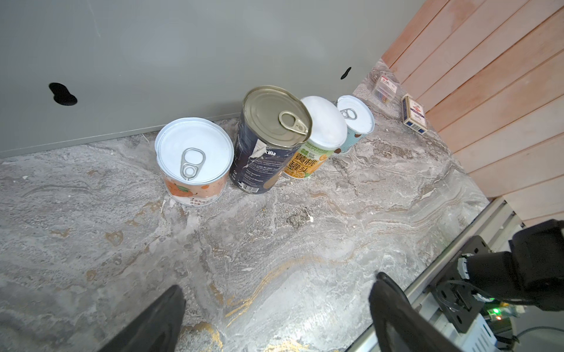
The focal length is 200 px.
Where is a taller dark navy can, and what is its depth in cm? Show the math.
Position in the image: (275, 122)
Edges: (238, 134), (299, 147)
Apparent size = √((299 − 238)² + (147 − 134)²) = 62 px
Actual size ≈ 6.4 cm
Distance = focal length × actual size / apparent size = 200 × 6.4 / 62 = 20.6 cm
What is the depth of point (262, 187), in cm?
25.4
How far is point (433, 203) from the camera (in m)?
0.40
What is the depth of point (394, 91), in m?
0.49
